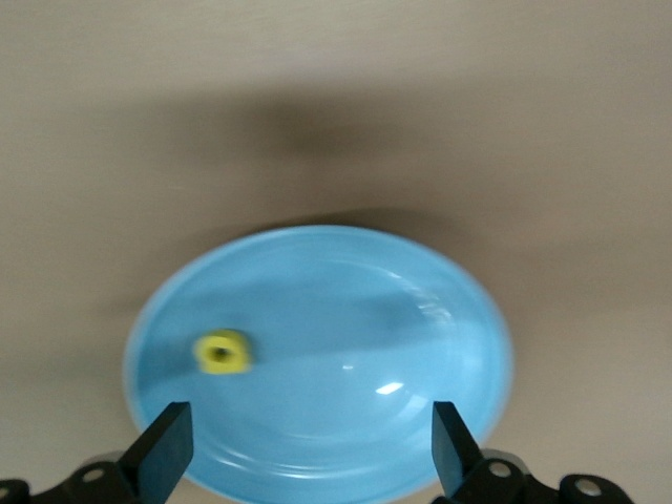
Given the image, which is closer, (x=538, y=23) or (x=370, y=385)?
(x=538, y=23)

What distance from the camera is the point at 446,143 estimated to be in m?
0.187

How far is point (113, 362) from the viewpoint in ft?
0.751

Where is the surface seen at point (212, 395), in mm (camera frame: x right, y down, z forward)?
(-73, 80, 234)

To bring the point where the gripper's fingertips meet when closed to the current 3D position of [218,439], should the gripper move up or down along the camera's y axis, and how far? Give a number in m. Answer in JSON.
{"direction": "down", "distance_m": 0.048}

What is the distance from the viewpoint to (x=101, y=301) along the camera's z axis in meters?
0.211

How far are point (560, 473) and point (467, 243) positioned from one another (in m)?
0.216

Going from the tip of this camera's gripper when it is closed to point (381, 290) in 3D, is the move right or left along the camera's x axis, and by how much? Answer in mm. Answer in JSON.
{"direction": "right", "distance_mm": 32}

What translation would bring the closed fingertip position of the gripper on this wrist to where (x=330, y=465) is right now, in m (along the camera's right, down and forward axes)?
(0.005, 0.073, 0.097)

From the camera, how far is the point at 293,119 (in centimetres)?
17.8

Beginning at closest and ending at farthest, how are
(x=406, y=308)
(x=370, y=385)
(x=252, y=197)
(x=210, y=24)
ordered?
(x=210, y=24) → (x=252, y=197) → (x=406, y=308) → (x=370, y=385)

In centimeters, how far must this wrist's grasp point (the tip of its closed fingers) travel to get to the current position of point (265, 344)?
6.7

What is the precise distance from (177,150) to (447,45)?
12.5cm

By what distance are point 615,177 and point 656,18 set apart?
2.67 inches

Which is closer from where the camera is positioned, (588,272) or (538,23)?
(538,23)

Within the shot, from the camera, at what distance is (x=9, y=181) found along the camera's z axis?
0.593 ft

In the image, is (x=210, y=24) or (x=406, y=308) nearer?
(x=210, y=24)

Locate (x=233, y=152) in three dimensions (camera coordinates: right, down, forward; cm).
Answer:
(-4.7, -4.7, 18.2)

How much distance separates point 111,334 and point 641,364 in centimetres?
32.0

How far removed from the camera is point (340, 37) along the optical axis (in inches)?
6.49

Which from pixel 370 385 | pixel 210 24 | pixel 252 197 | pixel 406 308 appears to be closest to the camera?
pixel 210 24

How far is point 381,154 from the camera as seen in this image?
0.614 ft

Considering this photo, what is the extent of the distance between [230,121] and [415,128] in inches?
3.22

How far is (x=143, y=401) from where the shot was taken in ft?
0.690

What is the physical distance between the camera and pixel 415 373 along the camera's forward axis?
23.7 centimetres

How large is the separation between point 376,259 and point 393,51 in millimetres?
93

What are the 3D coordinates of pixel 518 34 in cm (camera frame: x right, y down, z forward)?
(7.5, -9.3, 16.8)
